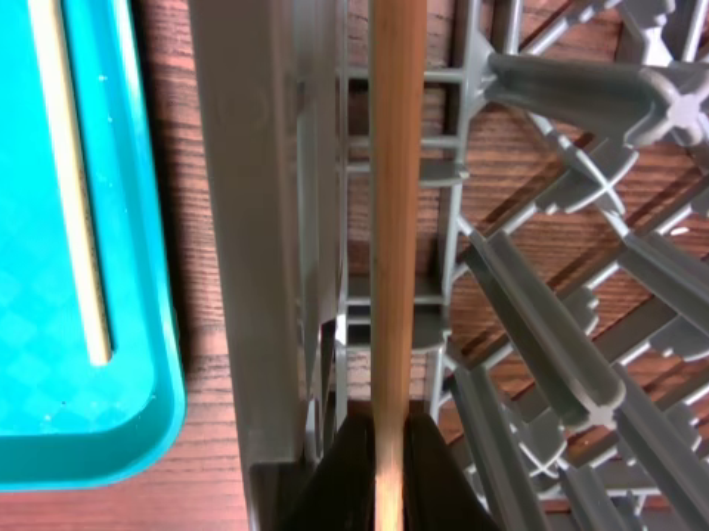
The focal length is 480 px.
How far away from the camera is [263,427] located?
7.2cm

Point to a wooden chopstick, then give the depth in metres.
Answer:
(395, 176), 0.067 metres

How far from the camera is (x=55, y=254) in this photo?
16.7 centimetres

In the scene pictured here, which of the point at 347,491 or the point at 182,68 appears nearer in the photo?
the point at 347,491

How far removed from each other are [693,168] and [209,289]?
175mm

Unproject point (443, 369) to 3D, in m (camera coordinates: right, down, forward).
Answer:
(0.032, 0.037, 0.170)

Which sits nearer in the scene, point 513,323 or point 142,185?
point 513,323

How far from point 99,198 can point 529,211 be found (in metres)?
0.14

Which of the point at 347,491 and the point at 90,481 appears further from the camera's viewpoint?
the point at 90,481

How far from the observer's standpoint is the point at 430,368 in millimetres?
177

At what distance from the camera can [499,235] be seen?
14.8cm

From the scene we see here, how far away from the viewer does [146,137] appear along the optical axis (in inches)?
5.57

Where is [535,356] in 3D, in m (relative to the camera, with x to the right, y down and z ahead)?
(0.039, 0.020, 0.102)

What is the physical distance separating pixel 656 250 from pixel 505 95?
0.07 metres

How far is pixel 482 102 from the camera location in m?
0.13

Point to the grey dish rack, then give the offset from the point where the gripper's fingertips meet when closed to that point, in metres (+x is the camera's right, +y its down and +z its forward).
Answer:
[251, 221], offset (-0.019, -0.040, -0.037)

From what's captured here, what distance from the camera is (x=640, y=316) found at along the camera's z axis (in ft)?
0.57

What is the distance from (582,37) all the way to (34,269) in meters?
0.19

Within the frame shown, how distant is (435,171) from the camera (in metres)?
0.14
